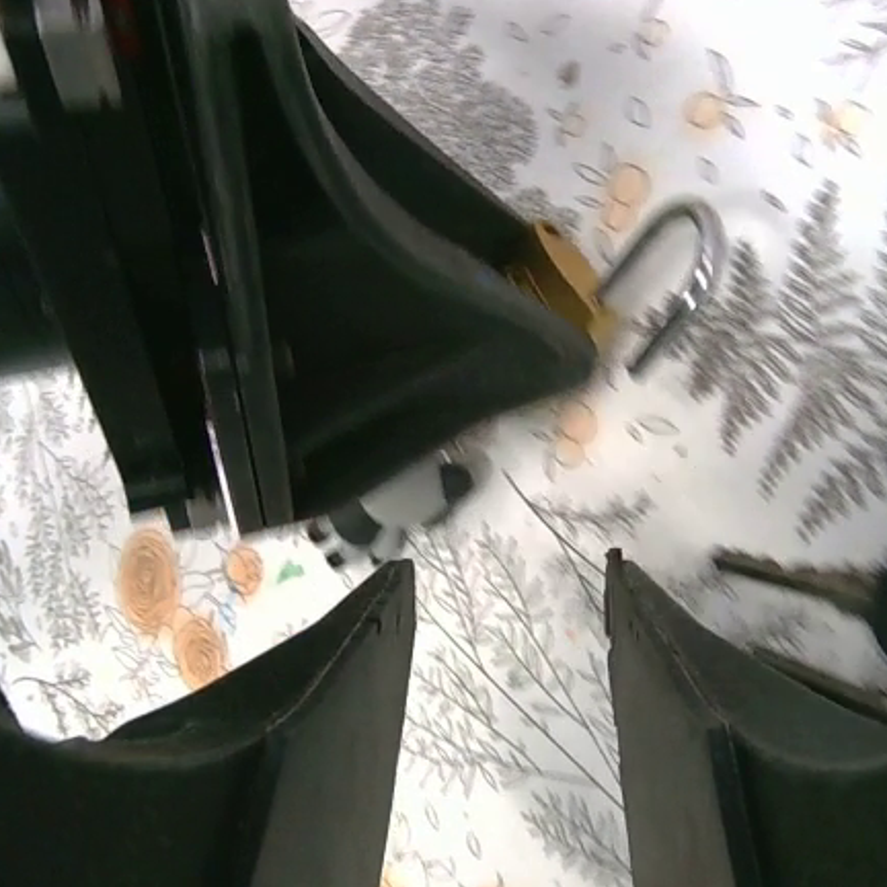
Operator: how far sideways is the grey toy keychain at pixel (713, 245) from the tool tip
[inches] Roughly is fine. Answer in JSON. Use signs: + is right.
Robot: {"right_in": 2}
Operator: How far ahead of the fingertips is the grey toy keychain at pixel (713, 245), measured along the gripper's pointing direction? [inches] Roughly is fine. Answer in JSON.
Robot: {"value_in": 3}
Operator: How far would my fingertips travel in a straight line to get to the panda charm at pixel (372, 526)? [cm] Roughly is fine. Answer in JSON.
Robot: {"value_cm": 8}
